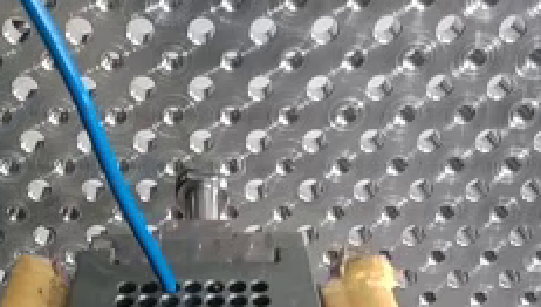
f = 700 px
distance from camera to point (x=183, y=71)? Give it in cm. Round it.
approximately 24 centimeters

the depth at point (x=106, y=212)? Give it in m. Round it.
approximately 0.26 meters

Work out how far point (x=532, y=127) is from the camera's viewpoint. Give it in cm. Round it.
approximately 26 centimeters

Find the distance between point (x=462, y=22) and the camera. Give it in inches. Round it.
approximately 9 inches

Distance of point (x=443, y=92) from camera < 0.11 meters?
no

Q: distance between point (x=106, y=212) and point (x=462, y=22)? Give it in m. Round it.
approximately 0.14 meters

